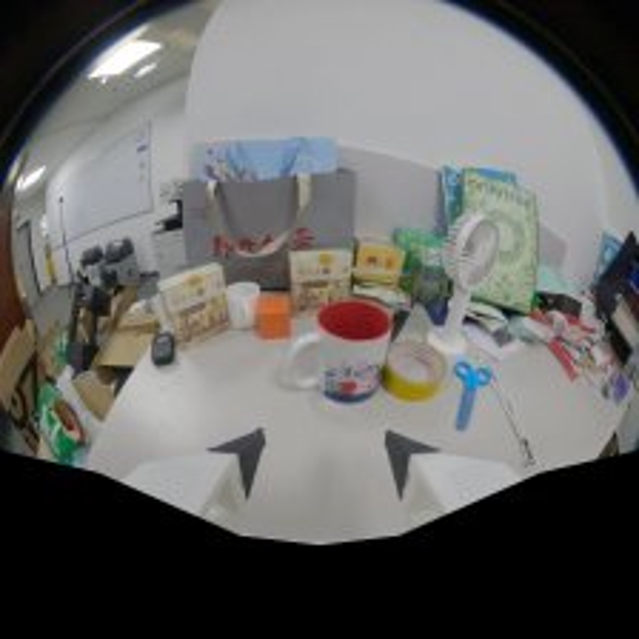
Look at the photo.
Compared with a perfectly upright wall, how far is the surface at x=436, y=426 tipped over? roughly 90°
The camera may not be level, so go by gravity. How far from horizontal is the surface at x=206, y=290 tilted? roughly 90°
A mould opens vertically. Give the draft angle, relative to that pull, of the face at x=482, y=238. roughly 2°
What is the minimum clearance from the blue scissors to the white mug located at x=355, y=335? roughly 10 cm
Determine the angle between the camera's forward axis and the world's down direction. roughly 57°
